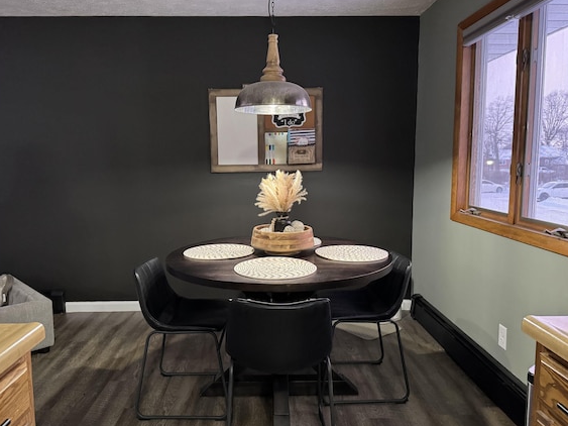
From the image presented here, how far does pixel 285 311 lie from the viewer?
162 cm

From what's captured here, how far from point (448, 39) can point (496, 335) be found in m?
1.98

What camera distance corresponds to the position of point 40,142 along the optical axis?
11.1 feet

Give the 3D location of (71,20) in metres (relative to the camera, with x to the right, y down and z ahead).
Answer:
(-1.75, -1.58, 3.28)

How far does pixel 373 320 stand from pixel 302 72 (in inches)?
85.8

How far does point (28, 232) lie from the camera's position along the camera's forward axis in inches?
137

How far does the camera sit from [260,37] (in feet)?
11.0

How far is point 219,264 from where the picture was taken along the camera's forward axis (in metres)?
2.06

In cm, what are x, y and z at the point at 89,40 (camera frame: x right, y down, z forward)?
(-161, -142, 331)

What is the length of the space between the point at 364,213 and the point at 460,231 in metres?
0.96

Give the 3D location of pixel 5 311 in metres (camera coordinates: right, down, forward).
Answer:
(-1.77, 0.63, 2.57)

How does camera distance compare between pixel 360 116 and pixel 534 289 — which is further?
pixel 360 116

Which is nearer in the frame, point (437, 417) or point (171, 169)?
point (437, 417)

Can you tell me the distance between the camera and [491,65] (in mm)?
2506

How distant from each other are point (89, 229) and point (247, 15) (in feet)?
7.38

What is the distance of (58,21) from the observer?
3274mm

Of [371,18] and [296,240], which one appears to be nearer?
[296,240]

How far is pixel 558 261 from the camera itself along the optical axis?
1.83 m

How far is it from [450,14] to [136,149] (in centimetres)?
261

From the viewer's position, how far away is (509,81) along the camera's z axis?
230 centimetres

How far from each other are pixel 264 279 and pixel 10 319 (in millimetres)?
1907
